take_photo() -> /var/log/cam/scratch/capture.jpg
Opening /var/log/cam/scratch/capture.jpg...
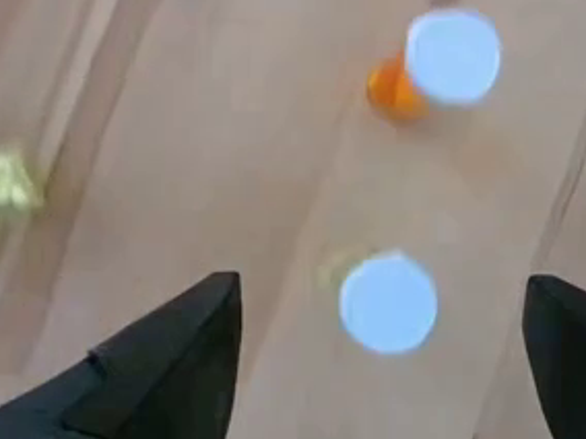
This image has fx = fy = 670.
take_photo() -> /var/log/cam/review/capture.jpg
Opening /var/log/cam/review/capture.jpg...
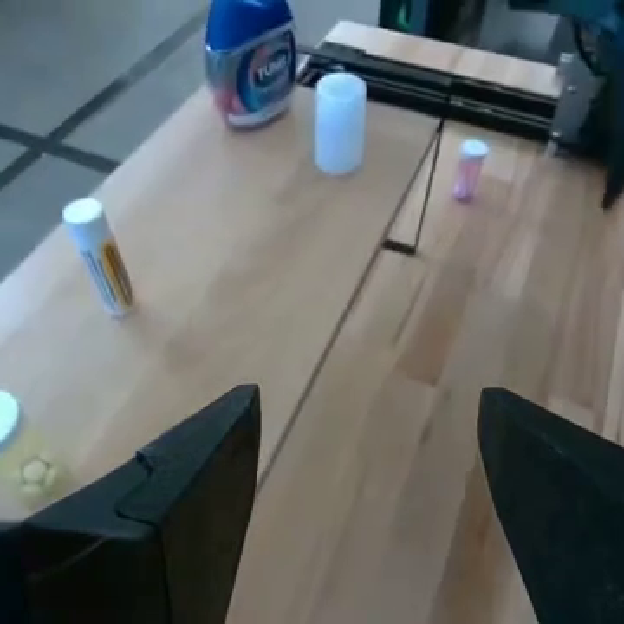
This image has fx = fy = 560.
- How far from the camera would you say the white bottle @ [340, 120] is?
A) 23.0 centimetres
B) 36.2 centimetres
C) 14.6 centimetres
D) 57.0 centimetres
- B
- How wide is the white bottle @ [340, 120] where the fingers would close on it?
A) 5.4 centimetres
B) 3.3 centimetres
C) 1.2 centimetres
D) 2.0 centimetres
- B
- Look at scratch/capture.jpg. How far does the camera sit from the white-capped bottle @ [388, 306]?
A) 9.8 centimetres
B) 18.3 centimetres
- B
